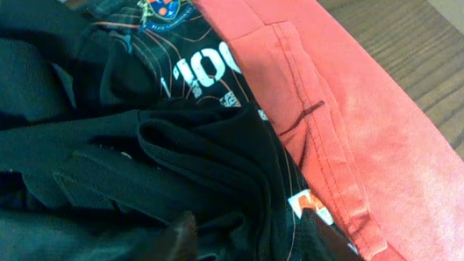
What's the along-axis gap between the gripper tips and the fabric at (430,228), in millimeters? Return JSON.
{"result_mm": 74}
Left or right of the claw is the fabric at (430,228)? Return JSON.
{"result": "right"}
